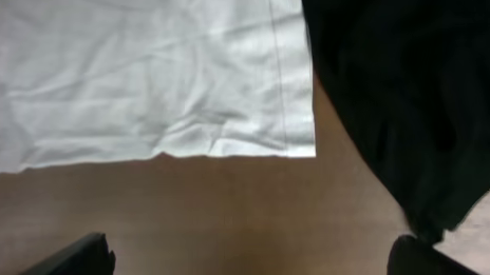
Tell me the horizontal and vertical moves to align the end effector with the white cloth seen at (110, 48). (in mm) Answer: Left by 129 millimetres; up by 6 millimetres
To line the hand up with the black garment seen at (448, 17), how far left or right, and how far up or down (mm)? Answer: Right by 138 millimetres; up by 42 millimetres
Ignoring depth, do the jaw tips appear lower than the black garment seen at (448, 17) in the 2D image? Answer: Yes
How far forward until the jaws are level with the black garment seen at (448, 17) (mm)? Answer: 178 millimetres
